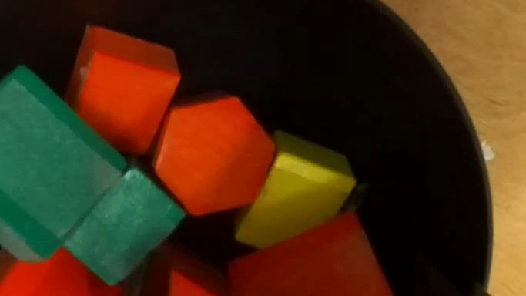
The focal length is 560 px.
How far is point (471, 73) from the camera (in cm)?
20.9
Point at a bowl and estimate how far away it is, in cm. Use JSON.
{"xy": [287, 40], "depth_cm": 16.8}
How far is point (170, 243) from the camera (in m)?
0.200
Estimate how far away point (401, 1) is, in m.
0.199
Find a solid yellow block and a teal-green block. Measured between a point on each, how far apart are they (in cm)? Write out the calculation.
Solid yellow block: at (308, 186), depth ≈ 18.0 cm
Teal-green block: at (21, 167), depth ≈ 15.0 cm
Difference across the image ≈ 8.2 cm
Depth difference = 18.0 - 15.0 = 3.0 cm
Straight-line distance = √(difference across the image² + depth difference²) = √(8.2² + 3.0²) = 8.7 cm
